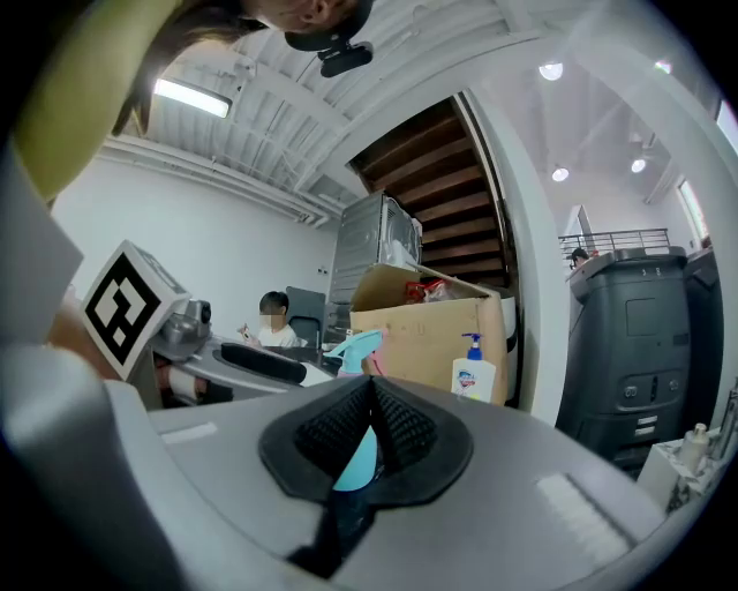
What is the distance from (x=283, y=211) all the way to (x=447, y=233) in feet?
7.712

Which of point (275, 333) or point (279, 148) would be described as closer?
point (275, 333)

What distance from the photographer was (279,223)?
2.423 metres

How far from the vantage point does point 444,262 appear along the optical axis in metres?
2.255

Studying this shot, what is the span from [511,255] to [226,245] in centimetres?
375.3

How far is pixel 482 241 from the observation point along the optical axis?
178.4cm

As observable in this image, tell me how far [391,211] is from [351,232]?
0.341m

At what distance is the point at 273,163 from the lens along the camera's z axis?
5.941 ft

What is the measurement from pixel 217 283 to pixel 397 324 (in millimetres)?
2431

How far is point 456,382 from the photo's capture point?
12.61 inches

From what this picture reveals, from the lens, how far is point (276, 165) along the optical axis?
1.859m

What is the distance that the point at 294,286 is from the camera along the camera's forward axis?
2.558 metres

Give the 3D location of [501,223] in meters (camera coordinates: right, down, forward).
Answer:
(1.265, -0.669, 1.418)

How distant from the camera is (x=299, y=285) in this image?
2.612 m

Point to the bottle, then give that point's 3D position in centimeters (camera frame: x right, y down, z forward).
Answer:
[354,343], at (-2.0, 6.1, 20.1)

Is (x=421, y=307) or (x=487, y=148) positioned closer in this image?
(x=421, y=307)

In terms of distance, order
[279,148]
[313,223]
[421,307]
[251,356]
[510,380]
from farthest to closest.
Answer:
[313,223], [279,148], [510,380], [421,307], [251,356]

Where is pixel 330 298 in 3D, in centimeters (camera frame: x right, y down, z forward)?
(-31.8, 5.2, 131.5)
